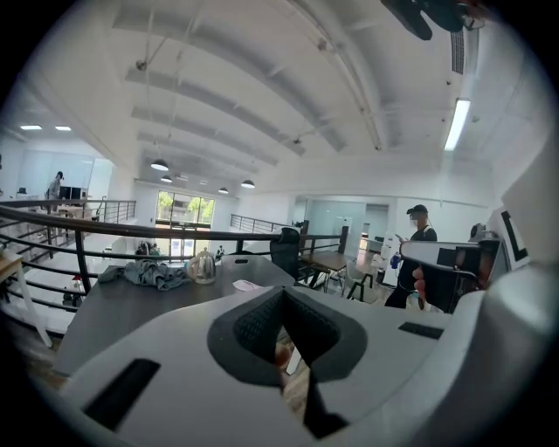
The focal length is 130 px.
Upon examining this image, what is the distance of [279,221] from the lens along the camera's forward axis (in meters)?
5.301

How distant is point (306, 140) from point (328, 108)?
1.451 m

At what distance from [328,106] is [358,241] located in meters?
4.412

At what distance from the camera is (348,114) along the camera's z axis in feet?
7.072

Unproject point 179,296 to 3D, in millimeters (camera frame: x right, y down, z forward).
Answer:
(-507, 381, 512)

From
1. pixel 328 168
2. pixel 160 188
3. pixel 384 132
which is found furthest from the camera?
pixel 160 188

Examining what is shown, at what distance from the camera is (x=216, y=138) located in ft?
11.836

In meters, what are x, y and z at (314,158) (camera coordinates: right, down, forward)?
(1.179, -2.198, 4.292)

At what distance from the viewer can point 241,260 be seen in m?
0.713

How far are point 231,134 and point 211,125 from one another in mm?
690

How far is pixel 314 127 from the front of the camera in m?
2.658

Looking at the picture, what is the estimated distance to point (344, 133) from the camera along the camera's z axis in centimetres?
279.4

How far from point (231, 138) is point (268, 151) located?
1.413 metres

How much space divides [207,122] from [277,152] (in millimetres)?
2570

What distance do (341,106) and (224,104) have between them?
2.602 meters

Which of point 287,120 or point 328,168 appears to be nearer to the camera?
point 287,120

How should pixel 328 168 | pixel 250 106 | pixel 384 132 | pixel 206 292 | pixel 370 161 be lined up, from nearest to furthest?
1. pixel 206 292
2. pixel 384 132
3. pixel 250 106
4. pixel 370 161
5. pixel 328 168

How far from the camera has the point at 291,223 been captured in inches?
203.88

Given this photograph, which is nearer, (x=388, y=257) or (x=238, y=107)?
(x=238, y=107)

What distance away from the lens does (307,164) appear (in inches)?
175.16

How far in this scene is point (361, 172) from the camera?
320.6 centimetres

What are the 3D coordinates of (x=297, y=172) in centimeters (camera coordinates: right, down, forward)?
(63.3, -181.0, 471.0)

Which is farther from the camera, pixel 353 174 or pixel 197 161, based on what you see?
pixel 197 161
